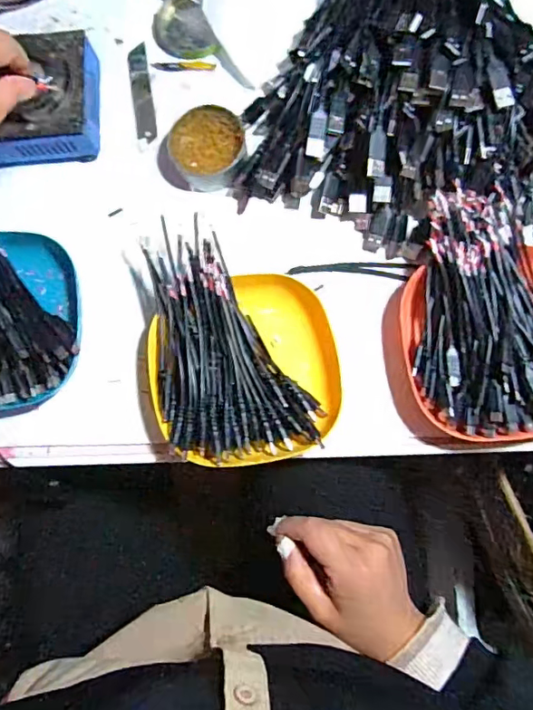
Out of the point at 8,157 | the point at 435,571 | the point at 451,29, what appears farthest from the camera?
the point at 435,571

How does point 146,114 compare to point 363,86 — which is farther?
point 146,114

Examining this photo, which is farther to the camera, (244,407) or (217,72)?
(217,72)

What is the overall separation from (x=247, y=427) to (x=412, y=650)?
0.198m

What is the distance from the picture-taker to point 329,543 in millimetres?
386

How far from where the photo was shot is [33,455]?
16.80 inches

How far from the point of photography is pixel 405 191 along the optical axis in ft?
1.341

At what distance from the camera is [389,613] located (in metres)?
0.386

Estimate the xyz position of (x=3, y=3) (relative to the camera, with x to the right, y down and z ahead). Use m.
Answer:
(-0.235, -0.315, 0.479)

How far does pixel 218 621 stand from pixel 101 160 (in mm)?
384

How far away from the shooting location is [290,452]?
0.392 metres

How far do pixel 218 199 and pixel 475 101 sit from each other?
8.28 inches

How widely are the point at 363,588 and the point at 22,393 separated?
290mm

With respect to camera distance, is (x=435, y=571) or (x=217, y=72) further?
(x=435, y=571)

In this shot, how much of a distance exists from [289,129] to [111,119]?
0.163m

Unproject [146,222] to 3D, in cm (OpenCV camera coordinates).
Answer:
(-10.2, -11.3, 45.6)

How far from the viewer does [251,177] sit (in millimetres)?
435

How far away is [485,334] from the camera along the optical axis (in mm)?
374

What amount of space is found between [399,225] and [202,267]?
0.517ft

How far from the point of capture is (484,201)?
0.392 meters

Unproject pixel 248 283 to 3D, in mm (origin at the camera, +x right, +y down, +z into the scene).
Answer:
(-14, -56, 419)

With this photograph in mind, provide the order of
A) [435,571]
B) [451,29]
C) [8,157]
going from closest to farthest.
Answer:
[451,29] < [8,157] < [435,571]

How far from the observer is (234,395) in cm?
39.6
